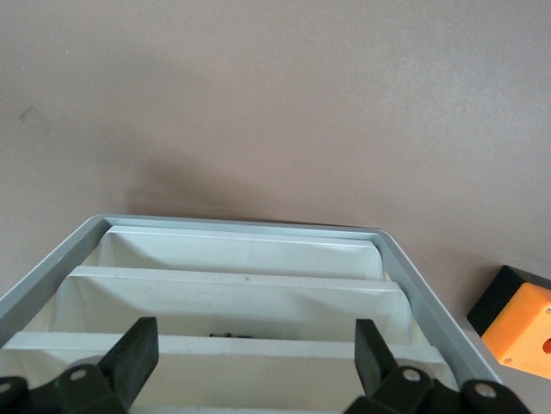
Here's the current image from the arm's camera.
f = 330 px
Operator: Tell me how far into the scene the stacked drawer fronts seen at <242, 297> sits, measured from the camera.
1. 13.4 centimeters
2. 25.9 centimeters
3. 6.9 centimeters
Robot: 2
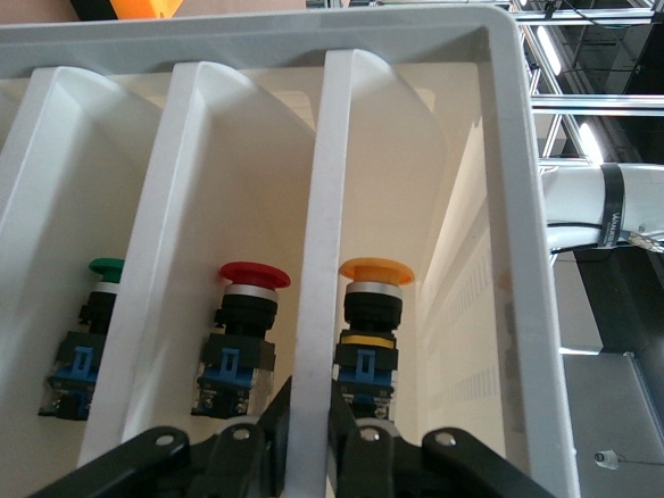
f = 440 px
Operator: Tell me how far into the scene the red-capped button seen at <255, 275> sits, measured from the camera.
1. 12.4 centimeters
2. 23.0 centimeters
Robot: 2
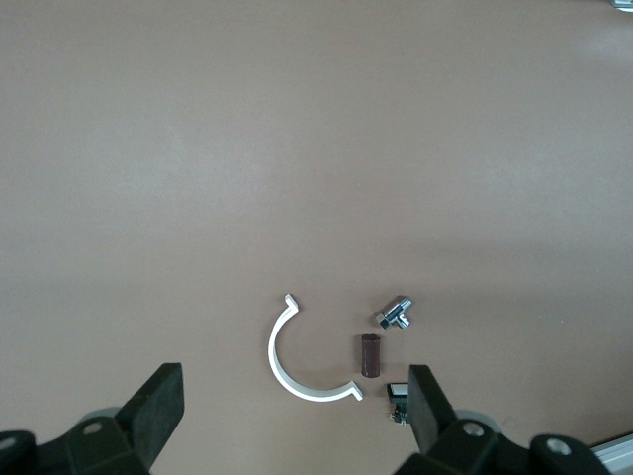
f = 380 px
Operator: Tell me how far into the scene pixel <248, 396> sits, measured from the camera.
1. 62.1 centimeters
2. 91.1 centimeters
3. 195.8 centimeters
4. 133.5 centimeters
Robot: 1
